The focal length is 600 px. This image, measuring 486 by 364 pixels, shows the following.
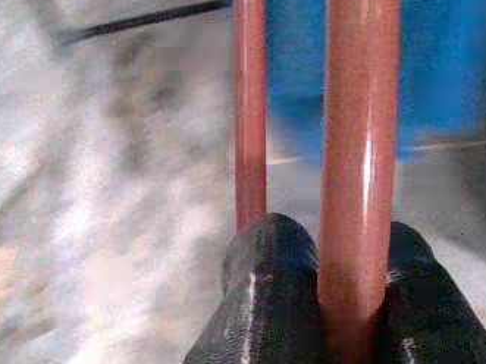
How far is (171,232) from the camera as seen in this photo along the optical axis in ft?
3.006

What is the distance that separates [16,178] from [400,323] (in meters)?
0.998

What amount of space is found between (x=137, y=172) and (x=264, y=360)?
3.063 ft

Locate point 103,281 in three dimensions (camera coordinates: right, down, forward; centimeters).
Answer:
(-20.5, 14.7, 88.6)

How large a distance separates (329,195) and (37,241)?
92.2 centimetres

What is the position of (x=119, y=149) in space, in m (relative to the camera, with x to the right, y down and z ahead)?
(-0.201, -0.052, 1.002)

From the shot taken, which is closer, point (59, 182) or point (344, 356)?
point (344, 356)

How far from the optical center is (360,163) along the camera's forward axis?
66mm

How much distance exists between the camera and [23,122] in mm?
1044

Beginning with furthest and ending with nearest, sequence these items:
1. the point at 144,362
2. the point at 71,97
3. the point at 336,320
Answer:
the point at 71,97
the point at 144,362
the point at 336,320

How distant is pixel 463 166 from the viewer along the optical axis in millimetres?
937

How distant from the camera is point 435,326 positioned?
0.063 m

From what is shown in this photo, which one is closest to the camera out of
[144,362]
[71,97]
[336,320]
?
[336,320]

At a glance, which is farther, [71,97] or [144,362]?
[71,97]

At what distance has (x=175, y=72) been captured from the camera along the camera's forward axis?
107.7cm

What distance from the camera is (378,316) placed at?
0.068 meters

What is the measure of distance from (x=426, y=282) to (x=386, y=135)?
18 millimetres

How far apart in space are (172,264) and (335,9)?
0.841 metres

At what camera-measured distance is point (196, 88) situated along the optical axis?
3.460 ft

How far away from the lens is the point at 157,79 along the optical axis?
1070mm

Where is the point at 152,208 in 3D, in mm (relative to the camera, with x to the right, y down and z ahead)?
(-140, 44, 940)

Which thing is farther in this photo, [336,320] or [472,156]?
[472,156]
